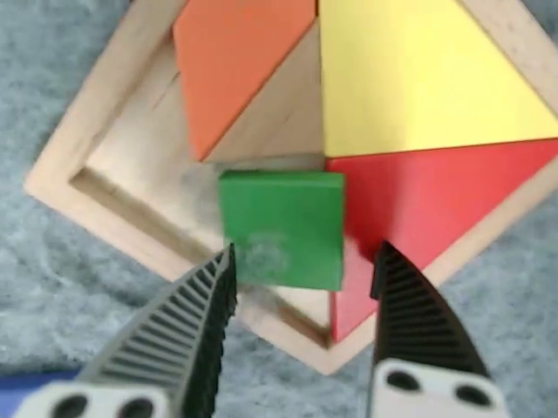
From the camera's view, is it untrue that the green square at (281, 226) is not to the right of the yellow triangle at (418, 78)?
no
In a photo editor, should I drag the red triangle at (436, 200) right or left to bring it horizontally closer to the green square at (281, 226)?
left
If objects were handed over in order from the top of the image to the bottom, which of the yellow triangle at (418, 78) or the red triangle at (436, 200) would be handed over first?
the yellow triangle
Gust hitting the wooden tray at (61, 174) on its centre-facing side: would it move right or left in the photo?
left
